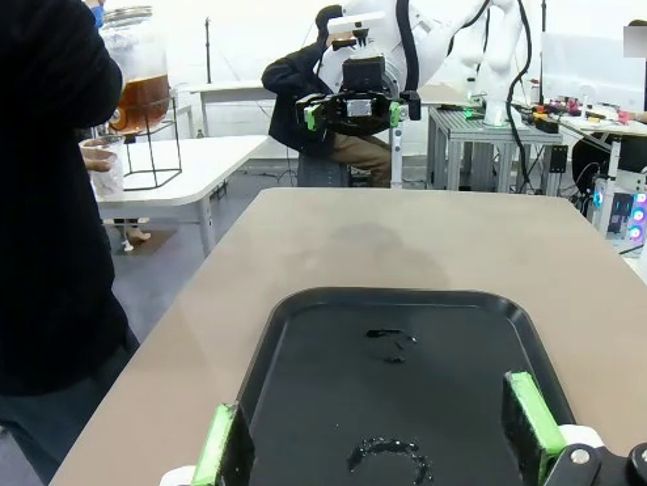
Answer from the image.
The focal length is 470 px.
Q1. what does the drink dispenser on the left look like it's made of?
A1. Clear glass, or possibly clear plastic

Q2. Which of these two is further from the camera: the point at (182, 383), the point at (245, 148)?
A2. point at (245, 148)

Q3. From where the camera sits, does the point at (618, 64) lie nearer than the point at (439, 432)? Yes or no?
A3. no

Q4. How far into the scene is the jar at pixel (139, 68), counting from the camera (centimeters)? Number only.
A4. 84.1

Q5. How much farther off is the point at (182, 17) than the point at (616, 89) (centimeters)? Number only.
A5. 176.3

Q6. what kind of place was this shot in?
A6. It looks like an indoor robotics lab or workshop with white walls, several tables and equipment.

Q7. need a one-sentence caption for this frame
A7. A gripper's green-edged fingers reach toward a wet black tray, with people and a robot arm in the background.

